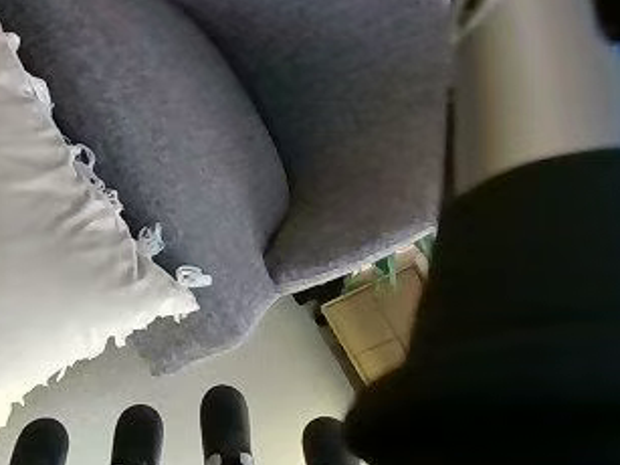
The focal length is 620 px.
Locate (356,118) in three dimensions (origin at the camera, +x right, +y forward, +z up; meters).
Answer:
(0.083, 1.282, 0.222)

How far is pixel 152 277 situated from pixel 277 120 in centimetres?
68.9

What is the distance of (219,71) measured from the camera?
3.845ft

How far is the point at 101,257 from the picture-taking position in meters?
0.677

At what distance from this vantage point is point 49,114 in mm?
725

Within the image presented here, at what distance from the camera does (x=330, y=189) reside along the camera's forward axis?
116.8 centimetres

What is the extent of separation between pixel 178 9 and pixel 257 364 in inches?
39.01

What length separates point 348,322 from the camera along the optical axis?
2.288 meters

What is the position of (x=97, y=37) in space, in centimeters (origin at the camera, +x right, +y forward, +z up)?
(-27.7, 79.4, 25.7)

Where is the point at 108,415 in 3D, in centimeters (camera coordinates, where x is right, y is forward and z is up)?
(-36.7, 107.4, -33.6)

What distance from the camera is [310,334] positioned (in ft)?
7.213

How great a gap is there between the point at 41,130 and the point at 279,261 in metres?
0.423

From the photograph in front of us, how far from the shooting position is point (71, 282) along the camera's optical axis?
656 mm

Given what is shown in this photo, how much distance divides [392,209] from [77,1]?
542mm

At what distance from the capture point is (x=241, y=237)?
0.914m

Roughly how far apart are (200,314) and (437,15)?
0.820 meters

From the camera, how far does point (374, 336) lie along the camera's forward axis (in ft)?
7.486

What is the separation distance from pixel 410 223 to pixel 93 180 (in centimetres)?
48.3
